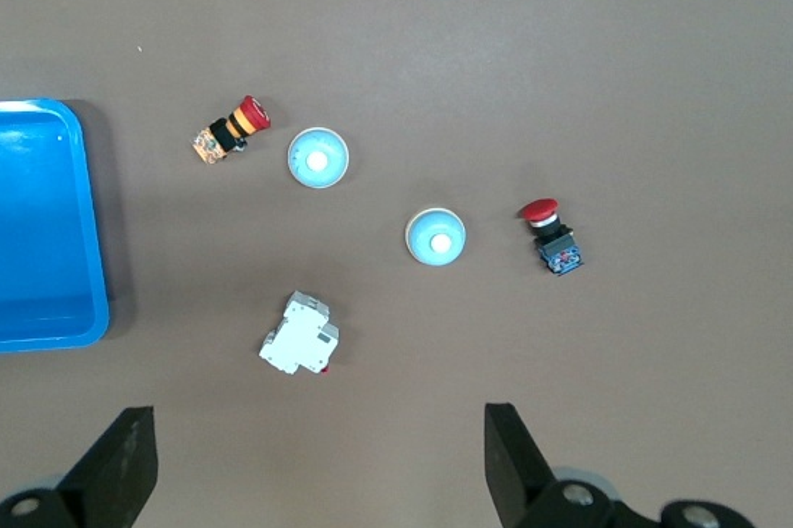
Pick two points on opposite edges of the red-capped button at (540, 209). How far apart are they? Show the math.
Actual span ≈ 3.7 cm
Edge pixels: (523, 216), (557, 204)
Apparent span = √((557 − 523)² + (216 − 204)²) = 36 px
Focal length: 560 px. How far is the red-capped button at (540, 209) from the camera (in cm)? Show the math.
Distance from the camera = focal length × actual span / apparent span = 560 × 3.7 / 36 = 57.6 cm
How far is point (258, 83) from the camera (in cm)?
58.5
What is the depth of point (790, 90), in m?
0.593
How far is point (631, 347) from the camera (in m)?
0.642
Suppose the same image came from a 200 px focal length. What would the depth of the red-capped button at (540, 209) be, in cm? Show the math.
Distance from the camera = focal length × actual span / apparent span = 200 × 3.7 / 36 = 20.6 cm
